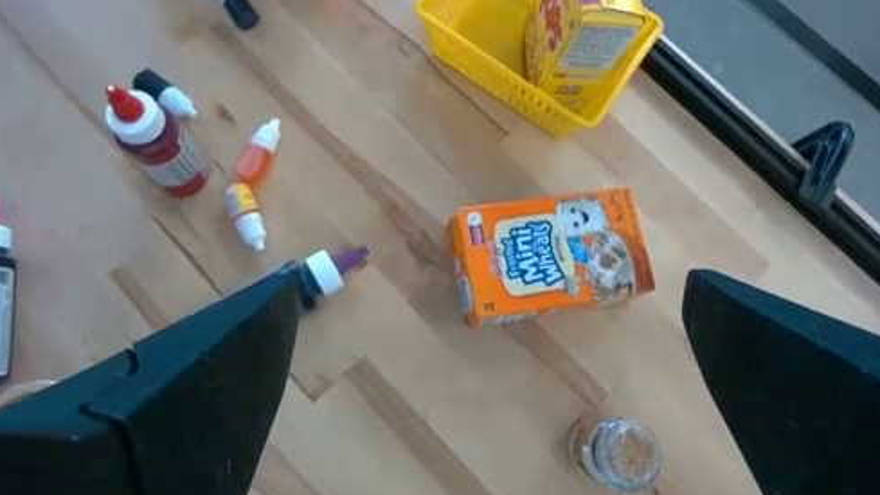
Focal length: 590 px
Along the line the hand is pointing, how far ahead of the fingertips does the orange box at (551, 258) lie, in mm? In the pointing direction, the distance still to close between the jaws and the orange box at (551, 258) is 244 millimetres.
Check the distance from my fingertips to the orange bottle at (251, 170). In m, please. The straight-line distance between the gripper tips and the orange bottle at (251, 170) is 0.328 metres.
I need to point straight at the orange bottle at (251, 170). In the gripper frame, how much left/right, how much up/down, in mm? To line the gripper up with the orange bottle at (251, 170) in its own frame, it should move 148 millimetres to the left and 65 millimetres down.
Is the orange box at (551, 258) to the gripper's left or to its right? The lateral correction needed for the orange box at (551, 258) is to the right.
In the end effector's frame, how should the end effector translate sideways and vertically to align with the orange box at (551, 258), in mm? To line the gripper up with the orange box at (551, 258) in its own frame, it should move 54 millimetres to the right and 111 millimetres down.
